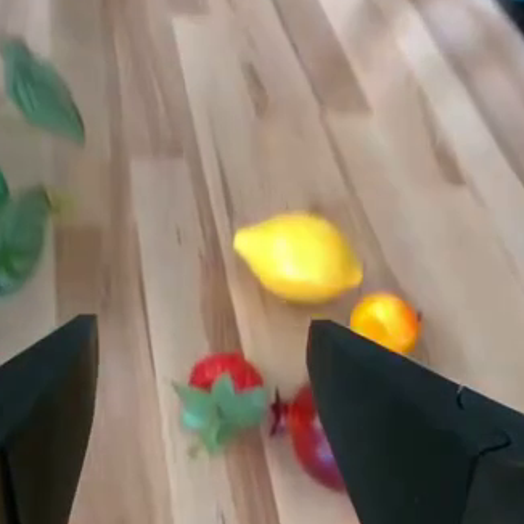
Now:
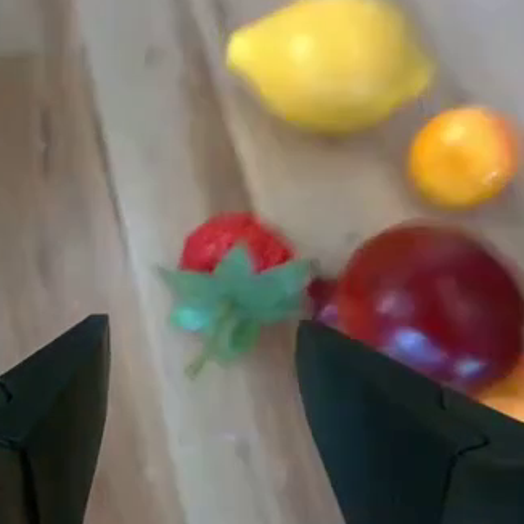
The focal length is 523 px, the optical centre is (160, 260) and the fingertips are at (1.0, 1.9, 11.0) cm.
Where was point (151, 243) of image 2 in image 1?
[170, 365]
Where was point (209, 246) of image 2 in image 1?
[208, 372]
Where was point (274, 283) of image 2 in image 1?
[247, 401]
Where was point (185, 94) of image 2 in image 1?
[202, 265]
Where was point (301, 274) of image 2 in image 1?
[266, 395]
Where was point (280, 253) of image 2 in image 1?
[253, 381]
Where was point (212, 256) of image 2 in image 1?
[209, 379]
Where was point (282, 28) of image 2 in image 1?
[268, 235]
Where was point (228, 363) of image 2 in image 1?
[215, 454]
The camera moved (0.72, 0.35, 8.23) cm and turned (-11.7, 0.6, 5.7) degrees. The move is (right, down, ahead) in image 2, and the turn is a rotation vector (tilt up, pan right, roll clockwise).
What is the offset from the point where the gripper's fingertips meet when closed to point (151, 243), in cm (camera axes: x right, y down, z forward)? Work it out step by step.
Same point in image 1: (170, 365)
Lens distortion: small
Corrected for the turn = (170, 365) rotated by (11.7, -0.6, -5.7) degrees = (169, 256)
Shift in x = 169 − 151 = 18 px
Pixels from centre = 169 − 160 = 9 px
Depth = (focal length × move right − pixels from centre × move ahead) / shift = (523 × 0.72 − 9 × 8.23) / 18 = (376.56 − 74.07) / 18 = 302.49 / 18 = 16.8 cm
Right of the camera = (x − centre x) × depth / focal length = (151 − 160) × 16.8 / 523 = -0.3 cm
Down from the camera = (y − centre y) × depth / focal length = (243 − 260) × 16.8 / 523 = -0.5 cm
From the fingertips = (right, down, depth) − fingertips = (-0.3, -0.5, 16.8) − (1.0, 1.9, 11.0) = (-1.3, -2.4, 5.8) cm
Between the fingers? no
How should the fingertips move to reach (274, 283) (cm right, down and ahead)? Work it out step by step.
Same point in image 1: (247, 401)
Lens distortion: small
Corrected for the turn = (247, 401) rotated by (11.7, -0.6, -5.7) degrees = (247, 282)
Shift in x = 247 − 274 = -27 px
Pixels from centre = 247 − 160 = 87 px
Depth = (focal length × move right − pixels from centre × move ahead) / shift = (523 × 0.72 − 87 × 8.23) / (-27) = (376.56 − 716.01) / (-27) = -339.45 / (-27) = 12.6 cm
Right of the camera = (x − centre x) × depth / focal length = (274 − 160) × 12.6 / 523 = 2.7 cm
Down from the camera = (y − centre y) × depth / focal length = (283 − 260) × 12.6 / 523 = 0.6 cm
From the fingertips = (right, down, depth) − fingertips = (2.7, 0.6, 12.6) − (1.0, 1.9, 11.0) = (1.7, -1.3, 1.6) cm
Between the fingers? no
